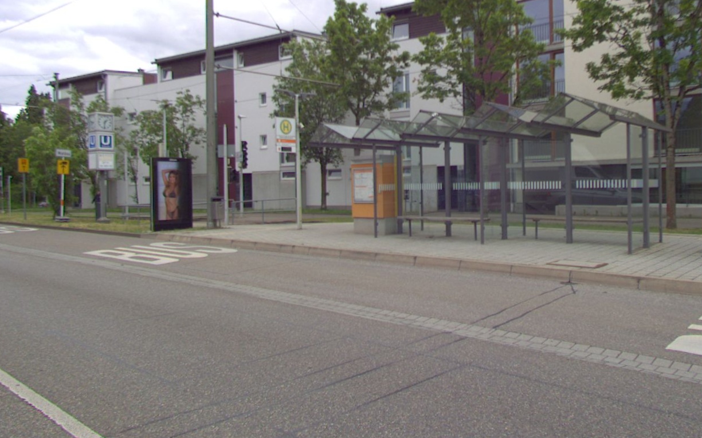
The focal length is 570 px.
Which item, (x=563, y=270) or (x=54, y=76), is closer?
(x=563, y=270)

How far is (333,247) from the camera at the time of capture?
12.7 metres

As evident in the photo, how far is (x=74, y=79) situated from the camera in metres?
49.9

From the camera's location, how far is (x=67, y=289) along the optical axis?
9.48 metres

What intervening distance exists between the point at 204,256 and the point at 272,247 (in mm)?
1556

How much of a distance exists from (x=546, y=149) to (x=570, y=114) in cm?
406

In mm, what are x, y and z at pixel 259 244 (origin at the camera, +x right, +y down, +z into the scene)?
(-2164, 579, 13960)

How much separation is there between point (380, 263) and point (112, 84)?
1713 inches

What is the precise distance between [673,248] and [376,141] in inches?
268

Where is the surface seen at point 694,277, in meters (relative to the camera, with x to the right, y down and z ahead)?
(4.69, 0.78, 7.54)

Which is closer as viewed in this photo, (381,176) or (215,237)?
(381,176)

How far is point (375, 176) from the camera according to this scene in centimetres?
1438

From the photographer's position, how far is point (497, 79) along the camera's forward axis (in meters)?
22.6

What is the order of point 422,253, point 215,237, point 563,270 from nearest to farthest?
point 563,270
point 422,253
point 215,237

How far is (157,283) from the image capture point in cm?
985

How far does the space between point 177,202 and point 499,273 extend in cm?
1334

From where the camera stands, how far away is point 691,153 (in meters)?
24.3

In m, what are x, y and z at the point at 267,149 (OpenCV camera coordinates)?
(-5.33, -4.38, 37.34)

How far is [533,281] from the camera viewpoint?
8.58m

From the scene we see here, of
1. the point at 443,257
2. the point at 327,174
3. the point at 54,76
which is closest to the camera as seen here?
the point at 443,257

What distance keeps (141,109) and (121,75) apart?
4857 millimetres

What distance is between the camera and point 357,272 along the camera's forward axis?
33.2 feet
